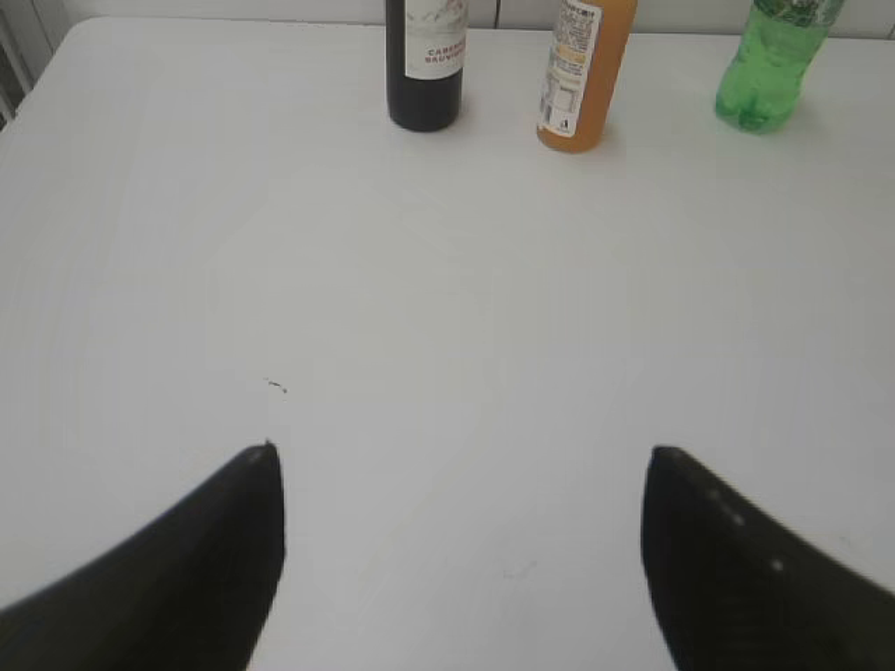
Please provide the camera-relative position of the bottle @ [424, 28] as an (x, y, z) triple in centimeters, using the convention x right, y down, z forward.
Answer:
(-1.9, -19.5, 46.8)
Estimate the label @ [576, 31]'s position minus the fingertip point, component-wise along the camera axes x right, y down, z forward, in centimeters.
Answer:
(8.0, -22.0, 33.5)
